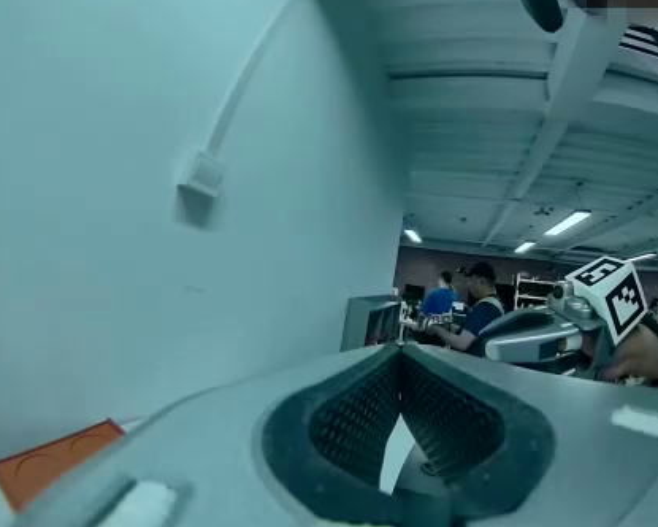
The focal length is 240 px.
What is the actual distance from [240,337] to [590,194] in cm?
386.3

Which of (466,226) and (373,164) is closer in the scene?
(373,164)

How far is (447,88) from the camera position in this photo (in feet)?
4.074

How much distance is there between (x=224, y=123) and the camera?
0.572 m

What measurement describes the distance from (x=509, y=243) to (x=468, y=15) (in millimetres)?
4458

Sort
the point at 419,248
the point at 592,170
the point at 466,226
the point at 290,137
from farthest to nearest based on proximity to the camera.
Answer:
the point at 419,248
the point at 466,226
the point at 592,170
the point at 290,137

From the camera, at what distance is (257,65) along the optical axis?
0.589 metres

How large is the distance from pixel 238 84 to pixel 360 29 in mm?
962

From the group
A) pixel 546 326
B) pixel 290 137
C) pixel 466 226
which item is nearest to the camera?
pixel 546 326

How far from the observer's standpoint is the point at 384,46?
1.172 meters

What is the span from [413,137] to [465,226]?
2.642 m

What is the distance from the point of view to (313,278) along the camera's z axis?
1.081m

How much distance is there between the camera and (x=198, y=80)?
47.5 cm

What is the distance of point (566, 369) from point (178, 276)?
729 mm

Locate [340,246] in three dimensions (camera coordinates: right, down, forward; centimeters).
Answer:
(5.5, -8.5, 124.6)

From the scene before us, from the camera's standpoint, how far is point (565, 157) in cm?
149.3

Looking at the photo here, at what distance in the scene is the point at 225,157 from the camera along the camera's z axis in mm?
609

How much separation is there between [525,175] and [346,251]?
2.138 meters

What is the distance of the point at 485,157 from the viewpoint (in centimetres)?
201.5

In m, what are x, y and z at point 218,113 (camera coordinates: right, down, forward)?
(-0.301, -0.365, 0.547)

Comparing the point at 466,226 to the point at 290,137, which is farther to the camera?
the point at 466,226

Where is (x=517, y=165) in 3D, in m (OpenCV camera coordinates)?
(1.999, -1.048, 1.931)
